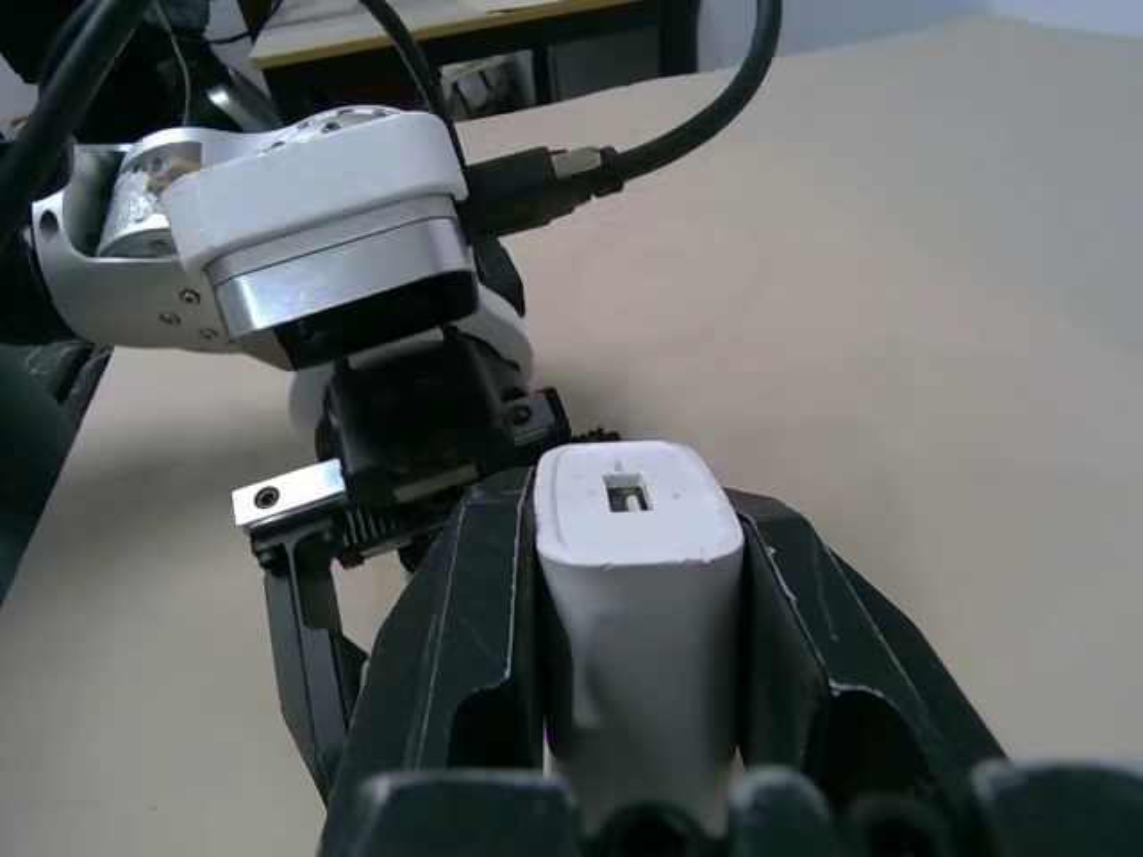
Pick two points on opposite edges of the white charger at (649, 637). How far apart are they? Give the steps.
Actual span ≈ 1.7 cm
Edge pixels: (567, 637), (734, 637)
Span in pixels = 734 - 567 = 167 px
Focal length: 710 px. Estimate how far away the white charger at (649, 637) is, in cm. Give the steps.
Depth = focal length · actual span / span in pixels = 710 · 1.7 / 167 = 7.2 cm
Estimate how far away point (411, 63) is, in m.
0.176
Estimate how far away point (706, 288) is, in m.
0.344
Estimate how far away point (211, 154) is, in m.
0.200
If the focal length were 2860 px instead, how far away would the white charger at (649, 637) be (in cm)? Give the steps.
Depth = focal length · actual span / span in pixels = 2860 · 1.7 / 167 = 29.1 cm
